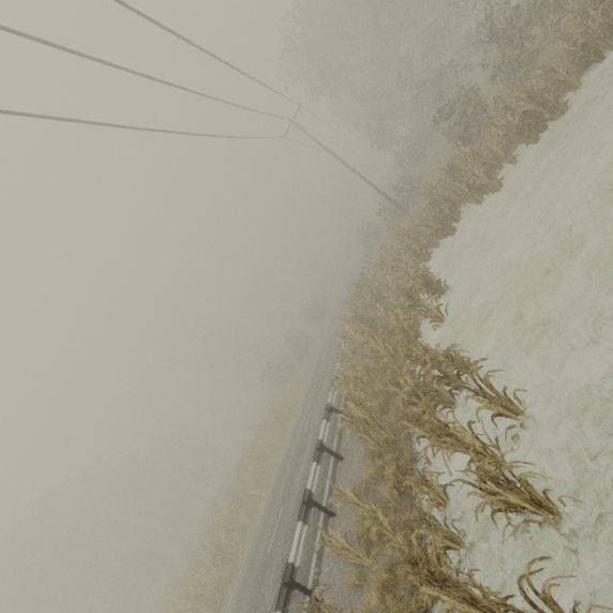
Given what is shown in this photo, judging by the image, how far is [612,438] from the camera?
4.78 metres

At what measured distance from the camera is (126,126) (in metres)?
9.39

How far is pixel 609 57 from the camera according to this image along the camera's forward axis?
426 inches

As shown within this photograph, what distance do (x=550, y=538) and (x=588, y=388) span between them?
235 centimetres

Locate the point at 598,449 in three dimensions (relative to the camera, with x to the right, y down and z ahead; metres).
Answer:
(4.10, 2.01, 4.87)

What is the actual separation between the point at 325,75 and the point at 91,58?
1082 inches

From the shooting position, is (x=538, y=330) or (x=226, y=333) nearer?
(x=538, y=330)

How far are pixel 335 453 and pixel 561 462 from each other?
6934 millimetres

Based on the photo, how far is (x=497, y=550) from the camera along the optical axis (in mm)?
5360

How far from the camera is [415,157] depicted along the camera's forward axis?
104 feet

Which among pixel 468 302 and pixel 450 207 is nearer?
pixel 468 302

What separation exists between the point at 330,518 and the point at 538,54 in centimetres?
2198

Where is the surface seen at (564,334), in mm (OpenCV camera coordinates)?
(4949, 551, 6680)

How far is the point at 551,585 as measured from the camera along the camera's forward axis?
327cm

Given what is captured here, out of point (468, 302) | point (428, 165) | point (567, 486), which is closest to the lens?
point (567, 486)

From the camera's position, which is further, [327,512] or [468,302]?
[468,302]

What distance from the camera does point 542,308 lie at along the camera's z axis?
771 cm

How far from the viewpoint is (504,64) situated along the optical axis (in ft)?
55.6

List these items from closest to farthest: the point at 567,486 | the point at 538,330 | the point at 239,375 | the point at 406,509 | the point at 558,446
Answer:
the point at 567,486 < the point at 558,446 < the point at 406,509 < the point at 538,330 < the point at 239,375

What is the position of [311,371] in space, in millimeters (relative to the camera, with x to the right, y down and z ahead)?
(391, 5458, 28709)

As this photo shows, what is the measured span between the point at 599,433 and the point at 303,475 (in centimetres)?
1038
